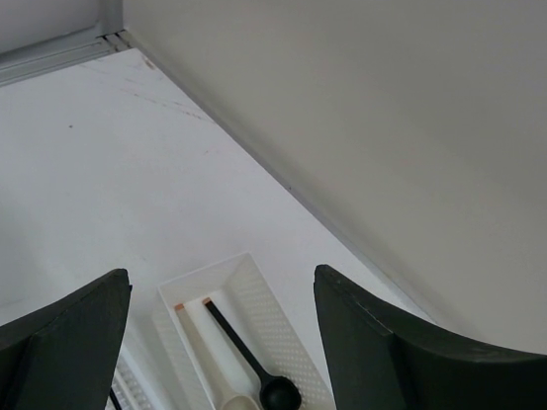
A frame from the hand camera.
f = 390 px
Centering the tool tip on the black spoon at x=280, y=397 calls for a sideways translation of 0.058 meters right.
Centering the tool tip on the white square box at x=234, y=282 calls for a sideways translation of 0.005 meters right.
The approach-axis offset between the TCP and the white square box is 0.189 meters.
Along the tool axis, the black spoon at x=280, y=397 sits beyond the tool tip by 0.055 meters.
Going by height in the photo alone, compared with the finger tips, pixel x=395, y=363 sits lower.
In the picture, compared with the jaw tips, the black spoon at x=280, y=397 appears lower.
